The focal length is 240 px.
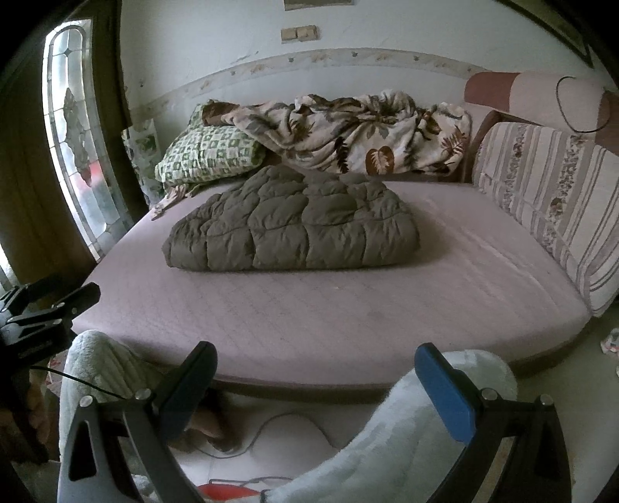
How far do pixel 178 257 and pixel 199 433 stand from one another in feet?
1.793

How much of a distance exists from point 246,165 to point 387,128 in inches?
21.78

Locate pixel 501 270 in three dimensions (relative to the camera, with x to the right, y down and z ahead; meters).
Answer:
(0.397, 0.000, 0.390)

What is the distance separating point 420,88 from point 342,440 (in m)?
1.405

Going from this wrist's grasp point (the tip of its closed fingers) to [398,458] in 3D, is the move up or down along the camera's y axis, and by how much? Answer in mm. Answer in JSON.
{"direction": "down", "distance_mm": 171}

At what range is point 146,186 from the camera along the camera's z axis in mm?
1005

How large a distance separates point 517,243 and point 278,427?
0.819 metres

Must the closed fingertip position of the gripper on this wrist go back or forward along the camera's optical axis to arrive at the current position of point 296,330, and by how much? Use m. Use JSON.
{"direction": "forward", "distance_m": 0.222}

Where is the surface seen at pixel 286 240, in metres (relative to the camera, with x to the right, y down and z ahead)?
(-0.048, -0.052, 0.404)

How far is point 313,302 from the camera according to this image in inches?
15.24

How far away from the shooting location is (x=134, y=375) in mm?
311

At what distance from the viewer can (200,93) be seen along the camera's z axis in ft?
2.890

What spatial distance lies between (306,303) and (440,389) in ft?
1.020

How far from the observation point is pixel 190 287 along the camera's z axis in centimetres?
43.8

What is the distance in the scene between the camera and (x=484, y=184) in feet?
2.244

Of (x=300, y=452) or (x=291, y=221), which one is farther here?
(x=300, y=452)

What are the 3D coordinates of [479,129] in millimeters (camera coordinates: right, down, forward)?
(658, -561, 652)

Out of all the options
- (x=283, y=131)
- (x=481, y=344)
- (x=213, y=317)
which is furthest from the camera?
(x=283, y=131)

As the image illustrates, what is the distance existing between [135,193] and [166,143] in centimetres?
33.7

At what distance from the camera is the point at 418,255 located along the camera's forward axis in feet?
1.473

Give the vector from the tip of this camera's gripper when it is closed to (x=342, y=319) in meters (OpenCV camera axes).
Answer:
(0.042, 0.038, 0.230)

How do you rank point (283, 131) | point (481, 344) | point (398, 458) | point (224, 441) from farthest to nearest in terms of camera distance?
point (283, 131) → point (224, 441) → point (481, 344) → point (398, 458)

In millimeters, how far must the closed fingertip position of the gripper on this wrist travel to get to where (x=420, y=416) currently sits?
197

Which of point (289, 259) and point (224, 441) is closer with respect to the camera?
point (289, 259)

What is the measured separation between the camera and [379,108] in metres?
0.798

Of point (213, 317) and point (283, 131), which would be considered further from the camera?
point (283, 131)

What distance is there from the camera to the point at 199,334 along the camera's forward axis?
35.7 cm
